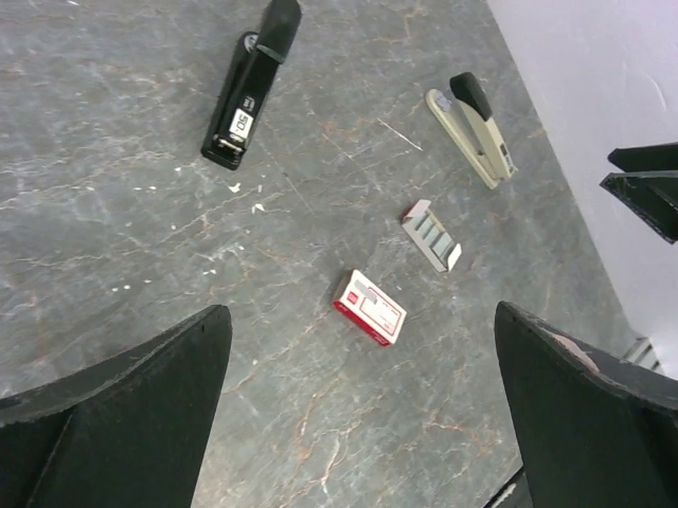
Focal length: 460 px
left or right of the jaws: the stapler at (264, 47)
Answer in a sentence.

From the hand's current position, the stapler at (264, 47) is to the left.

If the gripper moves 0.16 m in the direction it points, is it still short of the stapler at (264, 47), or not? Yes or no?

Yes

